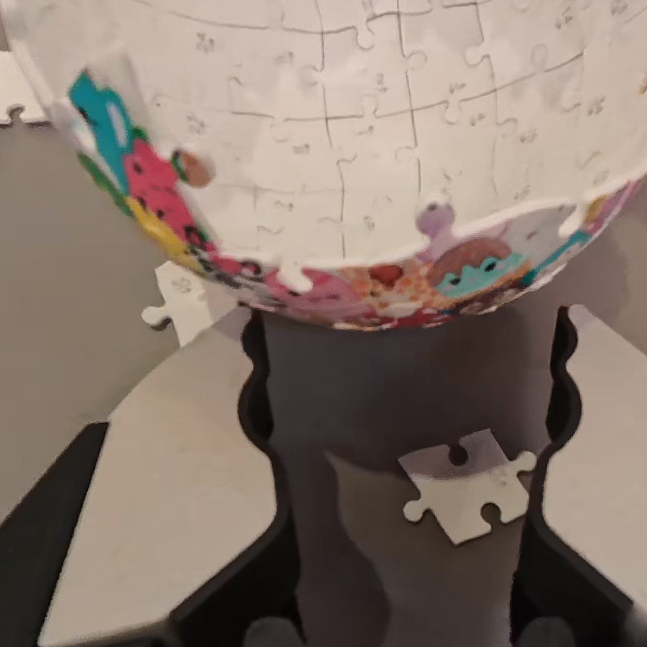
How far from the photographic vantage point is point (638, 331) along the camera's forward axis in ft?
0.499

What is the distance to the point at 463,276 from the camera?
0.081 meters

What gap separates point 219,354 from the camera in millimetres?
110

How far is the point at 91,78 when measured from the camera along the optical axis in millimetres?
89

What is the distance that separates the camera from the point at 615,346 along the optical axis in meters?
0.098

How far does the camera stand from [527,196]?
0.128m

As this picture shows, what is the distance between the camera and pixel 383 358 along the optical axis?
0.522 feet
